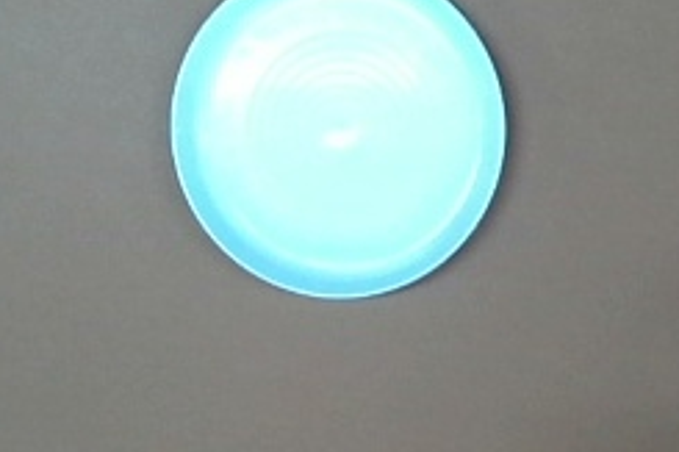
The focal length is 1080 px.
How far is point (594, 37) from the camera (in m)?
0.59
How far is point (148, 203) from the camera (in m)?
0.62
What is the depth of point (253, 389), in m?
0.63
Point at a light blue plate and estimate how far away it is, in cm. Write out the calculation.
Position in the image: (339, 123)
Edge pixels: (173, 128), (503, 128)
Size in pixels = 503 - 173 = 330 px
Real size ≈ 18.3 cm
Depth = focal length * real size / size in pixels = 1080 * 18.3 / 330 = 59.9 cm
